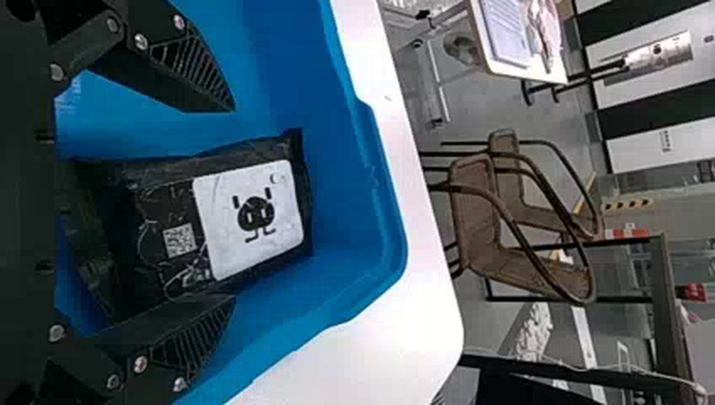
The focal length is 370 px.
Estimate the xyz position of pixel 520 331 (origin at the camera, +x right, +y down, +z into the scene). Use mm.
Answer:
(1193, 988, 2755)

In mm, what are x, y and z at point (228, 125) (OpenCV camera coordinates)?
(-91, -51, 248)

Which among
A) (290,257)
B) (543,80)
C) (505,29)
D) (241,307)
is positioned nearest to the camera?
(241,307)

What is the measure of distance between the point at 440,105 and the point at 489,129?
972 millimetres

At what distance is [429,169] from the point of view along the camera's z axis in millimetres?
1718

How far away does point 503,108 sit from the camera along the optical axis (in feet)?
10.65

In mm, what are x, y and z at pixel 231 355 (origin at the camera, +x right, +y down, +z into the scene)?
(-56, 66, 156)

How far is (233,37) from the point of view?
26.2 cm

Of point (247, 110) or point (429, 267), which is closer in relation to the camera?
point (247, 110)

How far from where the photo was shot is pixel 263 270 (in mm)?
231

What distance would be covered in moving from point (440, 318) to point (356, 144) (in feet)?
0.89

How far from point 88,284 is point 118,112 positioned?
0.308 ft

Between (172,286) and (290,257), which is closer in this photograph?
(172,286)

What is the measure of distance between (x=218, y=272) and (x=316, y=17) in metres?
0.17

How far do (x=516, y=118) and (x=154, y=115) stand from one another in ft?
12.37

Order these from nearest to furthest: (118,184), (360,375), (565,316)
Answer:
1. (118,184)
2. (360,375)
3. (565,316)

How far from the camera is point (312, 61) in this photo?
247 mm

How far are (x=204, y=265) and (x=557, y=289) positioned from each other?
1109 mm

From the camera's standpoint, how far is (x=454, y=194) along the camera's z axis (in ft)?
3.98

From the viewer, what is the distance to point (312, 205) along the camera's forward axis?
0.27m

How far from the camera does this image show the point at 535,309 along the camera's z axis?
307.7 centimetres

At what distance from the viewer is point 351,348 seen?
0.31 metres

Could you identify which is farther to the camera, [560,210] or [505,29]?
[560,210]
